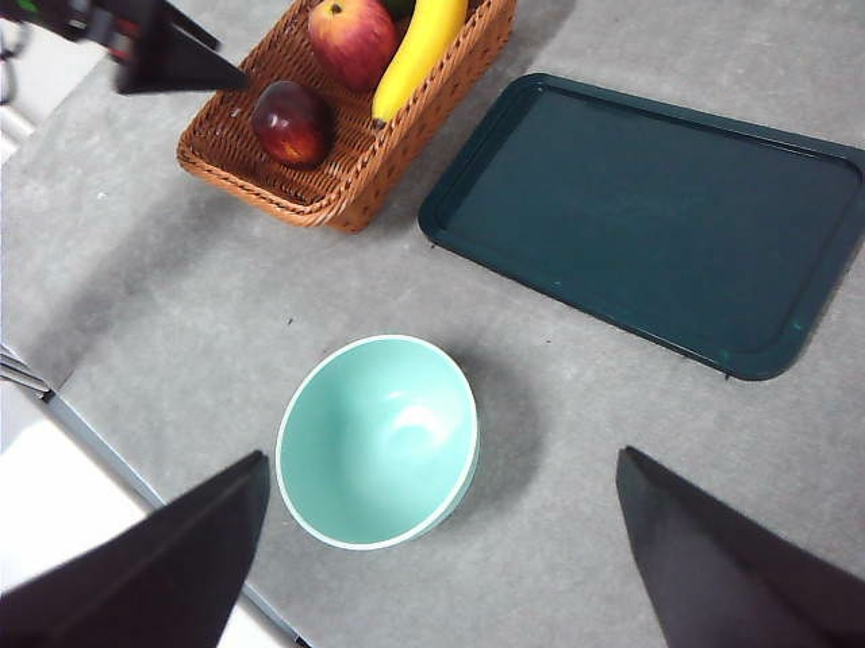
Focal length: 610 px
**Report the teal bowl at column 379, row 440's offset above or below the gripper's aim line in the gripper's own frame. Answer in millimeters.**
The gripper should go 138 millimeters down.

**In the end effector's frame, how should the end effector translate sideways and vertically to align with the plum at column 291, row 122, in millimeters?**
Shift 119 millimeters to the left and 45 millimeters up.

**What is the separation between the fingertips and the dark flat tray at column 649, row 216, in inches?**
About 12.6 inches.

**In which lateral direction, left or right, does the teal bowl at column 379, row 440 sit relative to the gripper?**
Left for the teal bowl at column 379, row 440.

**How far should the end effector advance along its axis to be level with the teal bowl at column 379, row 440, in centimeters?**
Approx. 22.9 centimeters.

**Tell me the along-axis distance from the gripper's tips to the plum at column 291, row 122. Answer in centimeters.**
That'd be 39.8 centimeters.

